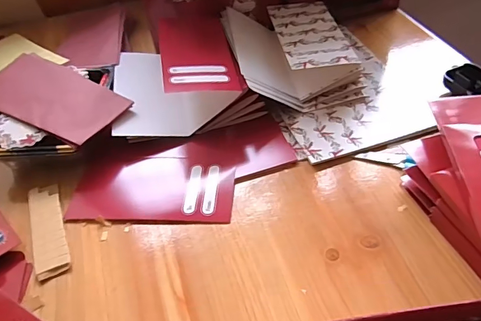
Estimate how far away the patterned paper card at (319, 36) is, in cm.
56.1
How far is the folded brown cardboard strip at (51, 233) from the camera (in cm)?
41.5
